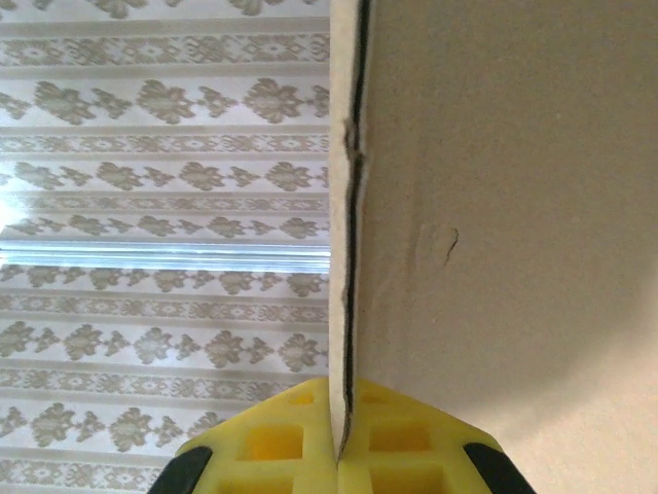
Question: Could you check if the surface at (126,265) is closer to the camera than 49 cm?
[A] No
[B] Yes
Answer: [A] No

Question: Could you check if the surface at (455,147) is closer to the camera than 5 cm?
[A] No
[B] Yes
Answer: [A] No

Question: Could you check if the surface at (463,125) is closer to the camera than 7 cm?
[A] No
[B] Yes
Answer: [A] No

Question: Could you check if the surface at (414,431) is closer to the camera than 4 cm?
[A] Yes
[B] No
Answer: [B] No

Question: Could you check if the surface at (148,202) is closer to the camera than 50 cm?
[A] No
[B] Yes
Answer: [A] No

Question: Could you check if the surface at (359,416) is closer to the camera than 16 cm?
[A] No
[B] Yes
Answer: [B] Yes

